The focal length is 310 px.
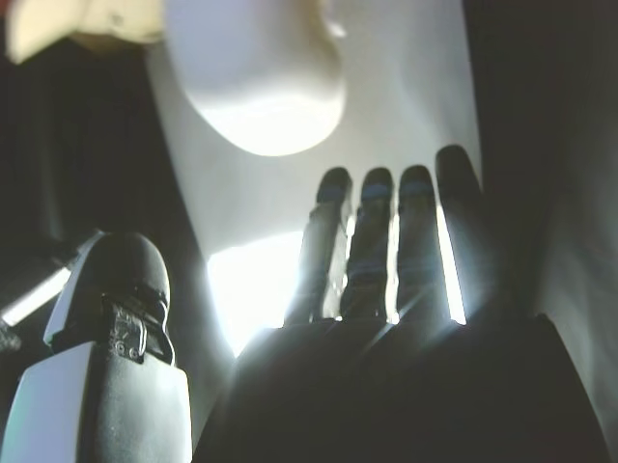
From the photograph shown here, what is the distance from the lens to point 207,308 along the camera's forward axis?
29.77 inches

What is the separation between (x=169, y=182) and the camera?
0.71 meters

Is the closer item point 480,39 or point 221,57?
point 221,57

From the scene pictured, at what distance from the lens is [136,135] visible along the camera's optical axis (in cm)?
71.0

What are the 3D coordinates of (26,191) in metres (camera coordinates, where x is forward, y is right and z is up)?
(0.604, -0.631, 0.090)

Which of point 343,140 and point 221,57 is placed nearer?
point 221,57

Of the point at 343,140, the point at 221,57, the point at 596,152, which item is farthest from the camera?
the point at 343,140

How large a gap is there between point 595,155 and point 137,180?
0.88 m

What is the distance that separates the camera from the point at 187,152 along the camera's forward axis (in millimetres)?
686

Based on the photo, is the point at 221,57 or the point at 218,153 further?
the point at 218,153

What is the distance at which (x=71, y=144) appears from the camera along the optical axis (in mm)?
661

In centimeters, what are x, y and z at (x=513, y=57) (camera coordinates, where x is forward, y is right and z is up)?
(49.1, 30.9, 29.7)

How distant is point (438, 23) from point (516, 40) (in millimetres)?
133

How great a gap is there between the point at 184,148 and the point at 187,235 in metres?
0.20

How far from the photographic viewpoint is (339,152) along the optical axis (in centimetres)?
61.7

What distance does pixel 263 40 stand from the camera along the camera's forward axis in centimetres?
26.3

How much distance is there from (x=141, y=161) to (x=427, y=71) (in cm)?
65.1

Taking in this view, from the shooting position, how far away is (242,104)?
11.42 inches

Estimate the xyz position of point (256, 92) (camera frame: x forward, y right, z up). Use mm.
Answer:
(284, -68, 134)

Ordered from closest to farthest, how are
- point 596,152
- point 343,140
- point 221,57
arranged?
point 221,57
point 596,152
point 343,140

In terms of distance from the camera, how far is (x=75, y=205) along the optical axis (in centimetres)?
65.7

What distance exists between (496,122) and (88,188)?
851 mm

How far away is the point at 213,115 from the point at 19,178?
0.60 m
